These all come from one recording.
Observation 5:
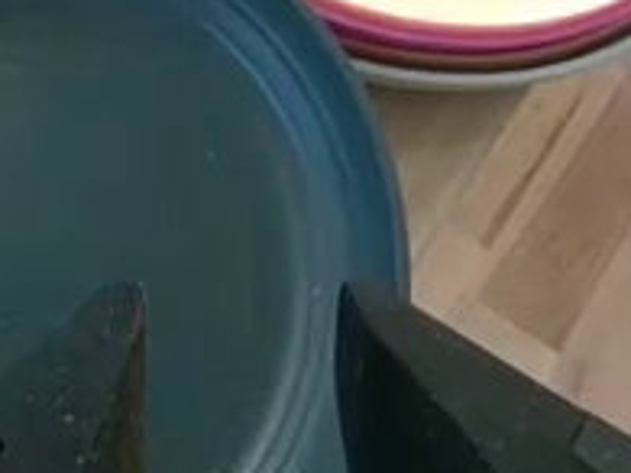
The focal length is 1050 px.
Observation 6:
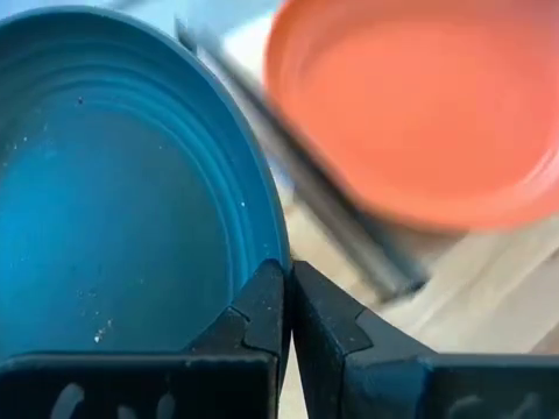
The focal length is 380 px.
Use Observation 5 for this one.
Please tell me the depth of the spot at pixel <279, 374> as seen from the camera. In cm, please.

23.2 cm.

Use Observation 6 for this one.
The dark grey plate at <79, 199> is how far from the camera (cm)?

The camera is 13.9 cm from the dark grey plate at <79, 199>.

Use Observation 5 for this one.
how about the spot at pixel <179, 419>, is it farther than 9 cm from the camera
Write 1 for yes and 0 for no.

1

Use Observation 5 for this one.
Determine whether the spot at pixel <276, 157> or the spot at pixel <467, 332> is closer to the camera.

That would be the spot at pixel <276, 157>.

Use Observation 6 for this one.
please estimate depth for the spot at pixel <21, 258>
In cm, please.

14.0 cm.

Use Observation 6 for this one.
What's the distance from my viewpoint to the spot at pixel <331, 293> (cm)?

Close to 8.3 cm.

